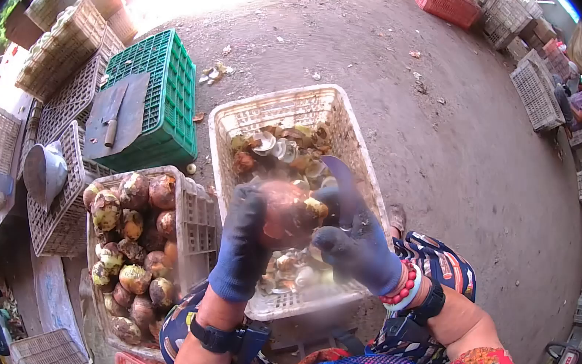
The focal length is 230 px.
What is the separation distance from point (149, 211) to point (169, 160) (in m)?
0.302

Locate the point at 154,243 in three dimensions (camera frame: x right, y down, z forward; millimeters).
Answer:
(-365, 157, 510)

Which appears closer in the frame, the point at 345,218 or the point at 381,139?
the point at 345,218

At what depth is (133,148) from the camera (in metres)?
0.577

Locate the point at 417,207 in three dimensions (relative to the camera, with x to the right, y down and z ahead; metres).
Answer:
(0.490, 0.089, 0.778)

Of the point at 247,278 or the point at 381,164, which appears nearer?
the point at 247,278

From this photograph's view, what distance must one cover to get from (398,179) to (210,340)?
2.653 feet

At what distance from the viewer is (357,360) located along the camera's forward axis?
24.6 cm

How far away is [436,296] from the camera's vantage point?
223mm

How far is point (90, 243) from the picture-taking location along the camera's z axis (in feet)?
1.506

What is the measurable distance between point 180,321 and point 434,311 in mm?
385

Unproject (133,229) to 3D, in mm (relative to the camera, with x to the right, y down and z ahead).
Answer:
(-412, 114, 477)

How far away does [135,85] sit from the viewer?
591mm

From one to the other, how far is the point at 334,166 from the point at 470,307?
279mm

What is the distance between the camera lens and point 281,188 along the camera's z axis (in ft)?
0.840

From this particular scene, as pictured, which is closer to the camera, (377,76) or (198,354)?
(198,354)

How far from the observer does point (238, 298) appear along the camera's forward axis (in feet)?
0.830

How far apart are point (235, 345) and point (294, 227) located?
0.620 ft

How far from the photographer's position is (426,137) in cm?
86.4

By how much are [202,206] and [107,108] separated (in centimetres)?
50.5

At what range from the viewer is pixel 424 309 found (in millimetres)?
223
